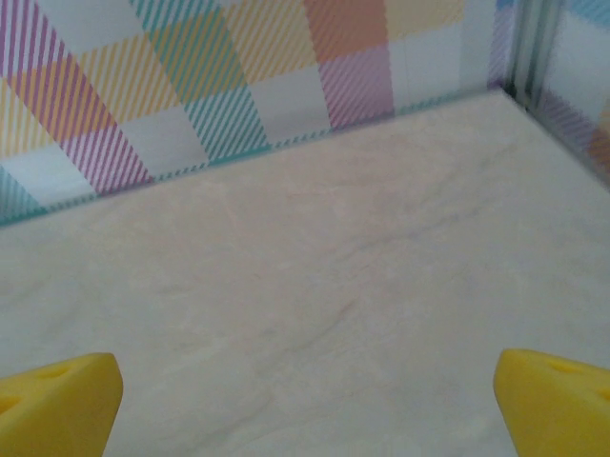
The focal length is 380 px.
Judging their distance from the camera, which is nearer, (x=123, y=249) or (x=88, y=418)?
(x=88, y=418)

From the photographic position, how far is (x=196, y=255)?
39.0cm

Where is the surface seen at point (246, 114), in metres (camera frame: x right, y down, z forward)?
(-0.070, -0.149, 0.484)

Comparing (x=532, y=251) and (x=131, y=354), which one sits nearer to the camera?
(x=532, y=251)

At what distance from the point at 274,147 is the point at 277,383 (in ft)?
1.098

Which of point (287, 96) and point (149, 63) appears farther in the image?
point (287, 96)

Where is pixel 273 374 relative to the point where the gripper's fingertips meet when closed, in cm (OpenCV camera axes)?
(-2.2, 7.5, 19.0)

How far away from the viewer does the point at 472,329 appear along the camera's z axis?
26.9 cm

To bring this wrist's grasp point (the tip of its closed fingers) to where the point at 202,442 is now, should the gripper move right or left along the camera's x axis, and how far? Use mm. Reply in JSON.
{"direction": "left", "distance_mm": 70}

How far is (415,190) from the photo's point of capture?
378 mm

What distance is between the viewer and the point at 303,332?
300 mm

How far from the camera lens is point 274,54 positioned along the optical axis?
0.438m

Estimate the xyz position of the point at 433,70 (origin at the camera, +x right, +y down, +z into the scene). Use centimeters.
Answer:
(16.9, -20.3, 47.5)

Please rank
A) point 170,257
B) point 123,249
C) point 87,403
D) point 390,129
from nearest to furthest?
point 87,403
point 170,257
point 123,249
point 390,129

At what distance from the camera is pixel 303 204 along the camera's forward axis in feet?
1.322

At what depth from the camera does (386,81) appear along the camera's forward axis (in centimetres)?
47.7

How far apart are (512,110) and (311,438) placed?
1.327 ft

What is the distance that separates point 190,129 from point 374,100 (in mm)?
245

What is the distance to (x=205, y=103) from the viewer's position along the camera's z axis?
1.532 feet

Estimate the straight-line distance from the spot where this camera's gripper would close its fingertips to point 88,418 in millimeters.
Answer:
50

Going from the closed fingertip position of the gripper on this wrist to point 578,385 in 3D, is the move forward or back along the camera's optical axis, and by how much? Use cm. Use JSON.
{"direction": "back", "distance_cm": 2.2}

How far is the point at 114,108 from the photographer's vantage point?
458 millimetres

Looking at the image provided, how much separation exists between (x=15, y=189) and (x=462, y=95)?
2.074ft

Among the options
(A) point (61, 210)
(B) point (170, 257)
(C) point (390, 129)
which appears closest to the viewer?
(B) point (170, 257)

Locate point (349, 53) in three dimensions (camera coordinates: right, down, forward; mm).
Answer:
(59, -212, 448)

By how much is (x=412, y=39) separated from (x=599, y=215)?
0.280 meters

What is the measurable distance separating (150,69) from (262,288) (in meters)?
0.293
